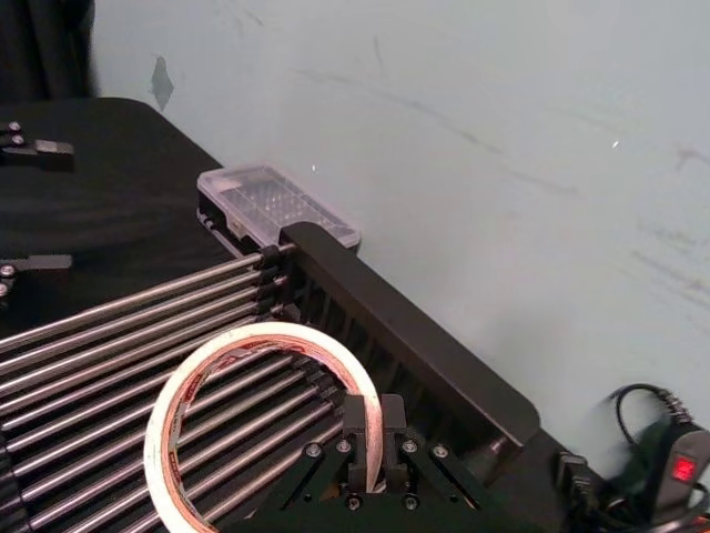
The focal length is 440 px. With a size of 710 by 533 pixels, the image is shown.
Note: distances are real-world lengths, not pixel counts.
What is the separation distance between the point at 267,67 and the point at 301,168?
0.110 meters

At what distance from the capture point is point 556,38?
0.249 meters

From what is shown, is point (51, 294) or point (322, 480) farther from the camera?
point (51, 294)

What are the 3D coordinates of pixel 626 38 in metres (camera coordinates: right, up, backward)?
(0.139, 0.122, -0.224)

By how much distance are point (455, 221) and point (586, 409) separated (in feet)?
0.537

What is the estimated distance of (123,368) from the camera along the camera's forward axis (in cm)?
29.2

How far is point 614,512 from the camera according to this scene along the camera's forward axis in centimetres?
25.7

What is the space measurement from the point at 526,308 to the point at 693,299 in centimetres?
10.1

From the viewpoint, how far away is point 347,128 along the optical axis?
15.55 inches

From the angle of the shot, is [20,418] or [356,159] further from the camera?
[356,159]

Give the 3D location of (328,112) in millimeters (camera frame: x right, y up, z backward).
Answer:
(-27, 150, -408)

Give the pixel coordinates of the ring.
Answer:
(168, 444)

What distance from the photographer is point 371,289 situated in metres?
0.293

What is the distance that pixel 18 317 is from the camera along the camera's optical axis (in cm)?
32.7

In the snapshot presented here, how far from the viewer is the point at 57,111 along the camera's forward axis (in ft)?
2.003

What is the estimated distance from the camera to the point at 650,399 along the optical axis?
0.268 meters

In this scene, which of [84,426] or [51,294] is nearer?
[84,426]

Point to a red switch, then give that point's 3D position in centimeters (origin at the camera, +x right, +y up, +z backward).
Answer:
[679, 465], at (17.9, -10.7, -24.0)

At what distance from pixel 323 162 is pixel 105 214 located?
23.0cm
